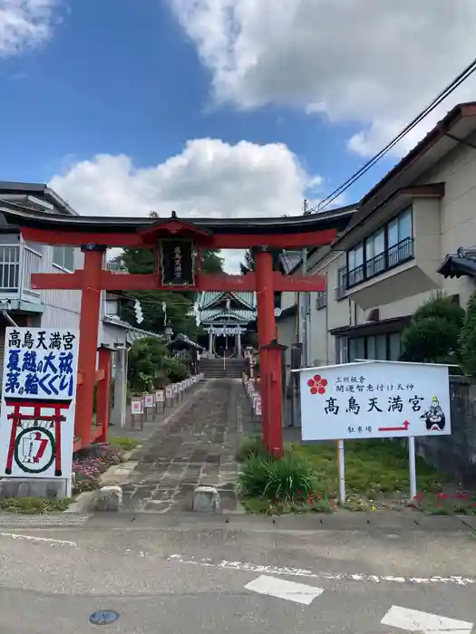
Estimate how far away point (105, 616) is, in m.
4.348
